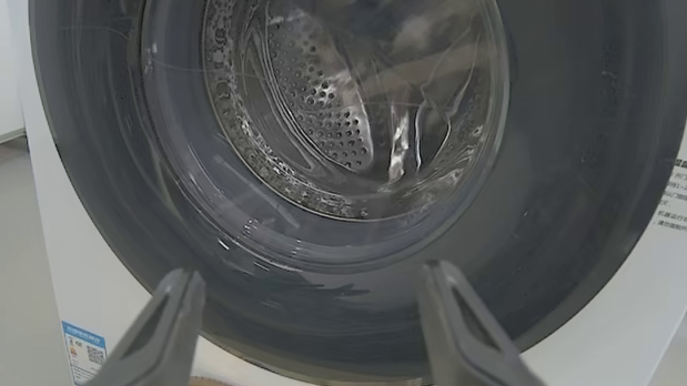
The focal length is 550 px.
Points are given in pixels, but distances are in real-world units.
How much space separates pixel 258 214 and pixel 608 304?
31.0cm

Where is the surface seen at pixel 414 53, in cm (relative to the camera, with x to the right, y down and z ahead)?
(5.4, -10.7, 44.3)

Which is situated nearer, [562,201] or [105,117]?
[562,201]

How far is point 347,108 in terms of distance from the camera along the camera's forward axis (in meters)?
0.490

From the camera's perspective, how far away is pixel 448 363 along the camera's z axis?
9.0 cm

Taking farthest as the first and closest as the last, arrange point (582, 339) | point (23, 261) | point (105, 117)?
point (23, 261) → point (105, 117) → point (582, 339)

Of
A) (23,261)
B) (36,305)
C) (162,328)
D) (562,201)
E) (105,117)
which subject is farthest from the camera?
(23,261)

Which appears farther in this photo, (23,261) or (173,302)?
(23,261)

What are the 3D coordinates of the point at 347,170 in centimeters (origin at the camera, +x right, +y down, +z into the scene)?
(0.3, -2.1, 50.8)

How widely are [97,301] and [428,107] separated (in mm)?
427

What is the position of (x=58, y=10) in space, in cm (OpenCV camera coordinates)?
(-23.5, -15.0, 45.5)

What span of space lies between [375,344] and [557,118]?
220 mm

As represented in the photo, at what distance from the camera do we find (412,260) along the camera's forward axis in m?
0.441

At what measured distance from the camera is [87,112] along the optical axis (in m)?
0.483

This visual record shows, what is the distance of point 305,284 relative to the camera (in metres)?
0.472

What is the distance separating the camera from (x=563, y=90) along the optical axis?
1.136 feet

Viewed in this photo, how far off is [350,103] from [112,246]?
0.265 metres

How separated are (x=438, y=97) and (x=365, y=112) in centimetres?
6.7

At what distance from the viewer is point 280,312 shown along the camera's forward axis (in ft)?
1.568

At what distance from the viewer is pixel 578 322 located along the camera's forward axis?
1.390 ft

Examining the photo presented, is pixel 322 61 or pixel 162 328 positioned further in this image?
pixel 322 61

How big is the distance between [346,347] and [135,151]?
0.847 feet

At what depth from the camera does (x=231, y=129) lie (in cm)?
52.0
